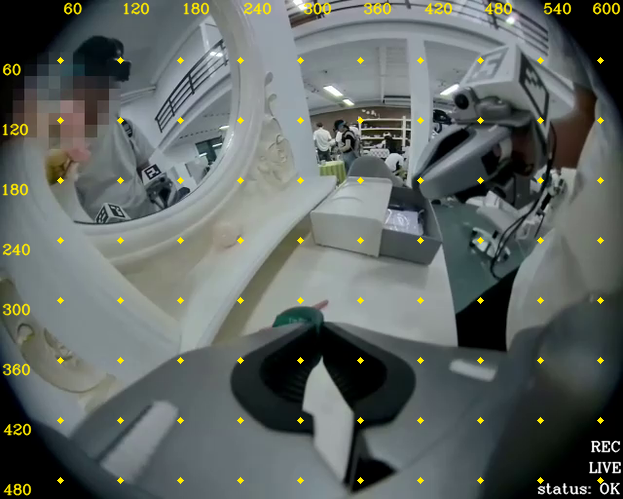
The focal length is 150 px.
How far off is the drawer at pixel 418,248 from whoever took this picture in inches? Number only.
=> 8.9
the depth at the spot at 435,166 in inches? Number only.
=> 3.9
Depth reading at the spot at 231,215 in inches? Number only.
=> 10.0
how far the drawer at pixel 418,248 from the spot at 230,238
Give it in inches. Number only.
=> 12.7
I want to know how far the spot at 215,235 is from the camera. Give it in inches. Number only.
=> 8.5
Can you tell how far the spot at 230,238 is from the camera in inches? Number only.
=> 8.8
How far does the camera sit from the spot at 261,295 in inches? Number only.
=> 10.0
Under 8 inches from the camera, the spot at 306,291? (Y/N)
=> N
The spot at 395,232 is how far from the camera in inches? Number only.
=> 9.1
